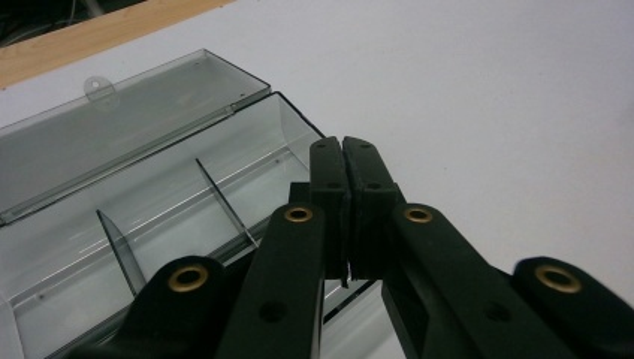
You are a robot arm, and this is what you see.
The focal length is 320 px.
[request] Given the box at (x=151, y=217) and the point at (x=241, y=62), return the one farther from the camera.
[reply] The point at (x=241, y=62)
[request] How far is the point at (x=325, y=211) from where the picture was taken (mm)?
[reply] 85mm
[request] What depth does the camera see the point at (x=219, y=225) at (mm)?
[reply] 197mm
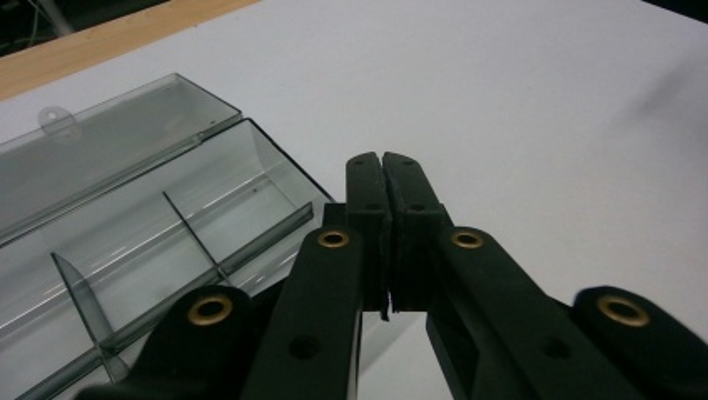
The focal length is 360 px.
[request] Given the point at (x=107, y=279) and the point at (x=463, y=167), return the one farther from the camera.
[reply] The point at (x=463, y=167)
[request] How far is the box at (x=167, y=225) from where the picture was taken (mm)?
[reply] 219mm
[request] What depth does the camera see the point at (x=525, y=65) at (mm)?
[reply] 332mm
